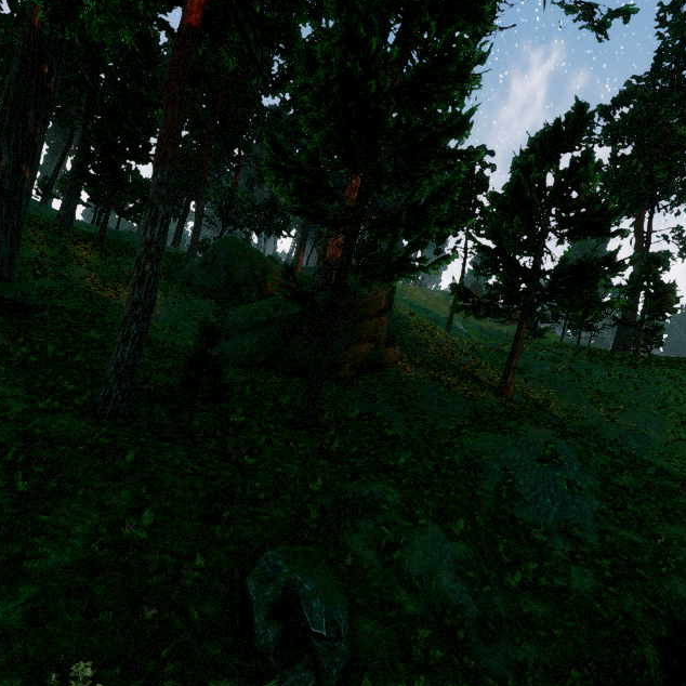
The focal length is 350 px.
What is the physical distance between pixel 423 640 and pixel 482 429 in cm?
1009

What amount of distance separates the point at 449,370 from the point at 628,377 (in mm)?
13437

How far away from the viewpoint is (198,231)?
120 ft

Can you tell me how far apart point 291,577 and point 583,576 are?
8.95m

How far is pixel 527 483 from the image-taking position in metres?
12.6

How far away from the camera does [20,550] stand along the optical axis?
18.1 ft

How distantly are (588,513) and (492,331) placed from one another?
179 feet

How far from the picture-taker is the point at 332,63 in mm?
11053

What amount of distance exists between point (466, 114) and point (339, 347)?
11.2m

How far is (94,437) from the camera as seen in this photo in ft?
27.9

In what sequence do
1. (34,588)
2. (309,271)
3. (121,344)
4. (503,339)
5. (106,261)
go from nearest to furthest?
(34,588) < (121,344) < (106,261) < (309,271) < (503,339)

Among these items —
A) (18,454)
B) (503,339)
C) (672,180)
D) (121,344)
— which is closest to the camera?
(18,454)

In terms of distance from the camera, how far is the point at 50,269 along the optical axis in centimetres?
1943

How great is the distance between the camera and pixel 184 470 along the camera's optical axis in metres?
8.74

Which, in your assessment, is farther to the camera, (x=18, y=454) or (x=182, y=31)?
(x=182, y=31)

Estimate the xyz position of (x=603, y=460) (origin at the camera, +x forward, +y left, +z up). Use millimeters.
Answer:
(15256, -11436, -5159)

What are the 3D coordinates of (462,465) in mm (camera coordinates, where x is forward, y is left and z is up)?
(13093, -4514, -4638)

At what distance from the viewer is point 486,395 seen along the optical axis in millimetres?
19527

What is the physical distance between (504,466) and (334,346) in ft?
30.5

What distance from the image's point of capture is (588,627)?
8.50 m

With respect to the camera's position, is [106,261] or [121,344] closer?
[121,344]

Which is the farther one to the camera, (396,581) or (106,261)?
(106,261)

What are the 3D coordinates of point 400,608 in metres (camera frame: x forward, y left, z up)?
(7.14, -1.19, -5.47)
